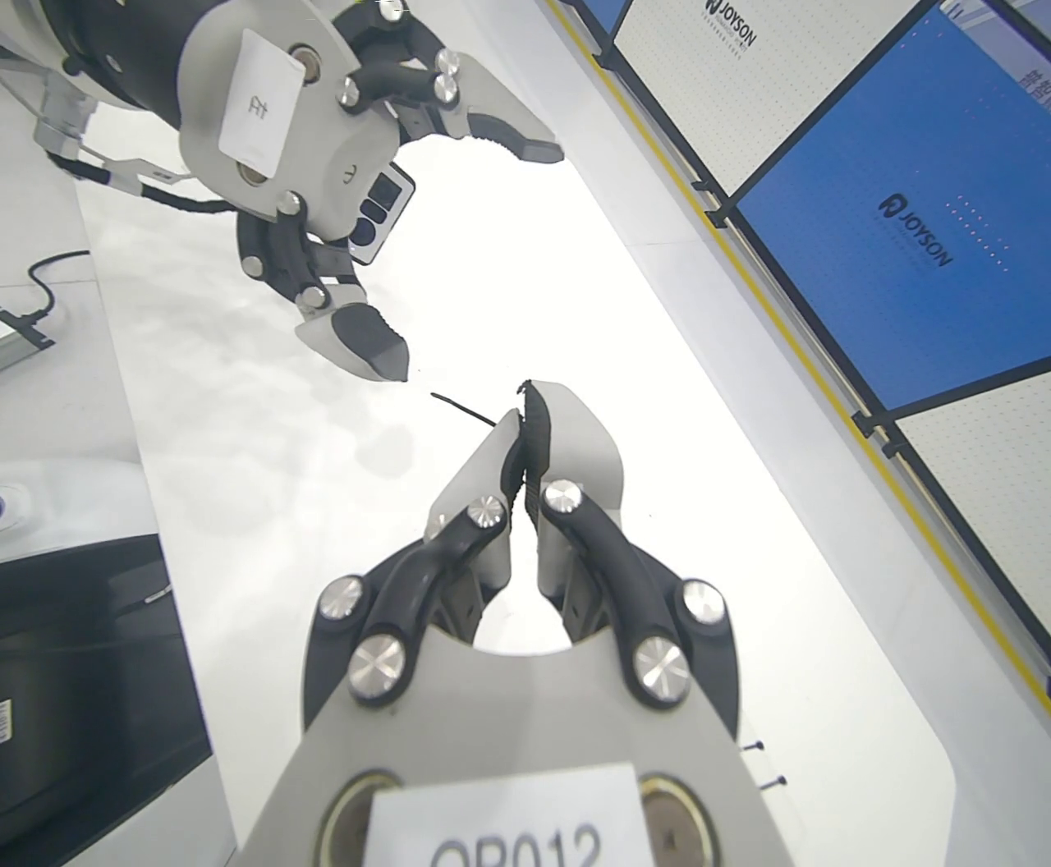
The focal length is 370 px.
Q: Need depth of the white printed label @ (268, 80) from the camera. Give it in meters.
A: 0.126 m
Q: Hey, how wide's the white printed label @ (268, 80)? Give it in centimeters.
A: 2.2 cm
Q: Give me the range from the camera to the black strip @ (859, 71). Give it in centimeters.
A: 161.3 cm
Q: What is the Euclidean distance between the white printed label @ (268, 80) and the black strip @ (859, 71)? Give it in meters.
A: 2.540 m
